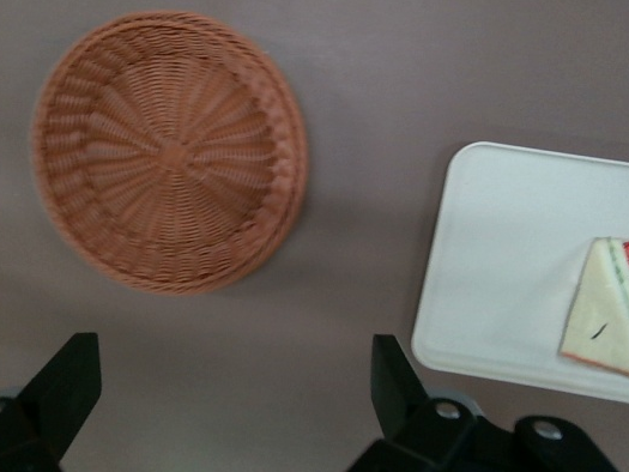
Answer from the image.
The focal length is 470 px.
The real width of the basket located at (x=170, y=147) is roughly 0.29 m.
